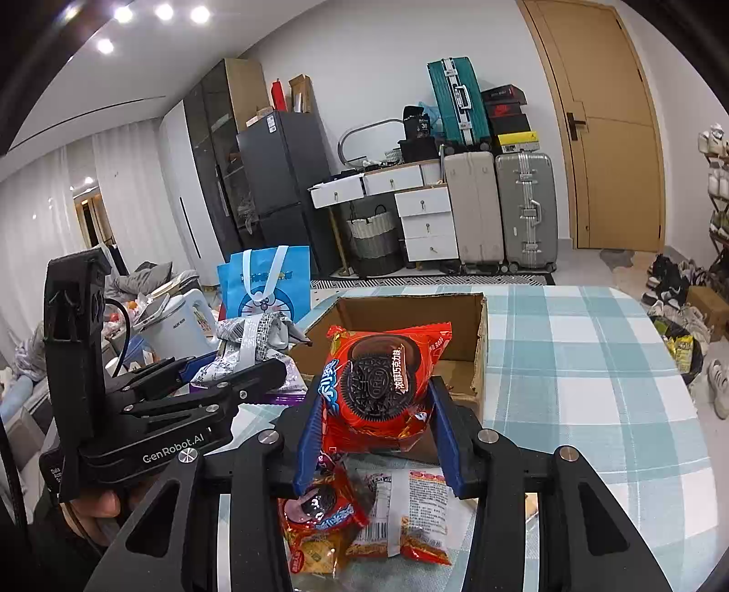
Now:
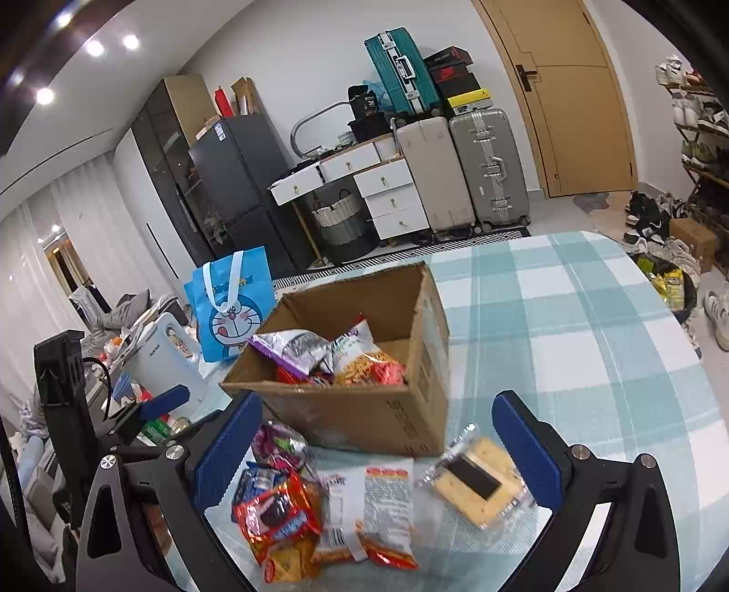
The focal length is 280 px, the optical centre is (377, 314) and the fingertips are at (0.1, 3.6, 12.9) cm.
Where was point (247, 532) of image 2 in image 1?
[285, 520]
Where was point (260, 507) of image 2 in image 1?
[303, 497]
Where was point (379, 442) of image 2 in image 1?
[421, 449]
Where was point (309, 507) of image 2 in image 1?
[353, 501]
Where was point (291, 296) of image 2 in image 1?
[346, 300]
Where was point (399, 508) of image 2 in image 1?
[439, 509]
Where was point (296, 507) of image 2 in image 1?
[343, 500]
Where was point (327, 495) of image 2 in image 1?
[374, 491]
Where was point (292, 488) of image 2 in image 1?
[339, 482]
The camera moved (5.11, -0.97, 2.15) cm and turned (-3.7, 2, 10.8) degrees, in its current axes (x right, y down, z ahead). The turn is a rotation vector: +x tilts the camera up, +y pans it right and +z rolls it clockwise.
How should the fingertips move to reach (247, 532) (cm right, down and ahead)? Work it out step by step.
Same point in image 1: (285, 520)
Lens distortion: too large to triangulate
Depth ≈ 14.5 cm
Right of the camera ≈ -9.8 cm
Down from the camera ≈ 16.4 cm
From the fingertips = (right, down, depth) − fingertips = (-9.8, 16.4, 14.5) − (0.1, 3.6, 12.9) = (-9.9, 12.8, 1.6) cm
Would the fingertips close on that exact spot? no
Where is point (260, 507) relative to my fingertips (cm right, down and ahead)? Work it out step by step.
Same point in image 1: (303, 497)
Lens distortion: too large to triangulate
Depth ≈ 16.2 cm
Right of the camera ≈ -8.9 cm
Down from the camera ≈ 14.8 cm
From the fingertips = (right, down, depth) − fingertips = (-8.9, 14.8, 16.2) − (0.1, 3.6, 12.9) = (-9.0, 11.2, 3.3) cm
Would the fingertips close on that exact spot? no
